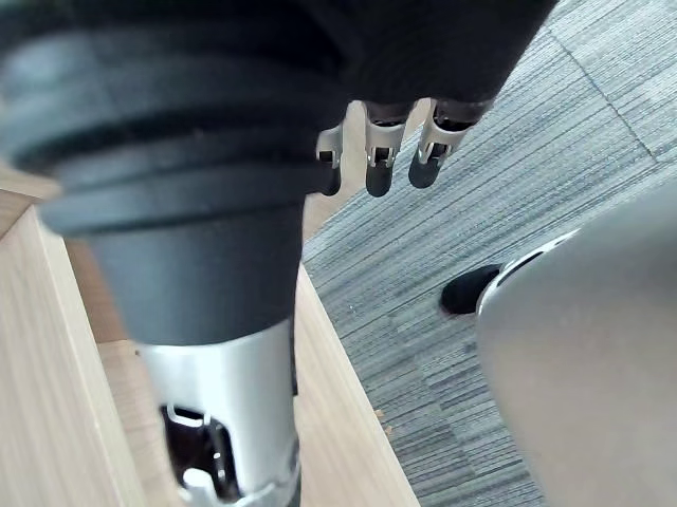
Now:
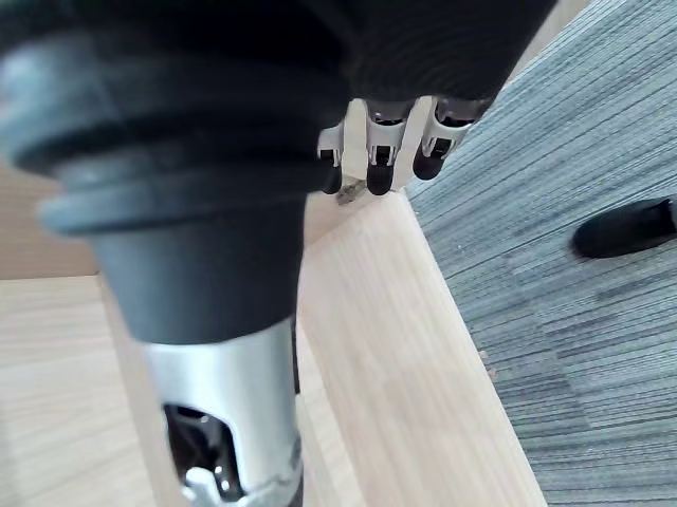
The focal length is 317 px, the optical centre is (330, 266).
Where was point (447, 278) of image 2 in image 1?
[342, 338]
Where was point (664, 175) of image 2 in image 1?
[501, 245]
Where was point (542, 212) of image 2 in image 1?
[415, 276]
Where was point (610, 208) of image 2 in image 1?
[466, 272]
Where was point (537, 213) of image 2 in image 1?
[412, 277]
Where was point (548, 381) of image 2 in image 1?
[436, 433]
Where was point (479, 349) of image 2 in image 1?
[375, 407]
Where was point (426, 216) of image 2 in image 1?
[320, 278]
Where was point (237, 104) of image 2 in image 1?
on the gripper
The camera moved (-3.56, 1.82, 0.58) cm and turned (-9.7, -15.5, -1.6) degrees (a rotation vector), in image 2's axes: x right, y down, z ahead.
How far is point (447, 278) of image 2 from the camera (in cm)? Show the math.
Match in image 1: (342, 338)
Lens distortion: small
Without the rotation = (342, 338) rotated by (9.7, 15.5, 1.6) degrees = (428, 286)
Shift in x = 428 - 447 = -19 px
Pixels from centre = 428 - 330 = 98 px
Depth = (focal length * move right - pixels from centre * move ahead) / shift = (317 * (-3.56) - 98 * 0.58) / (-19) = (-1128.52 - 56.84) / (-19) = -1185.36 / (-19) = 62.4 cm
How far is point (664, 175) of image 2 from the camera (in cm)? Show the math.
Match in image 1: (501, 245)
Lens distortion: too large to triangulate
Depth ≈ 43.1 cm
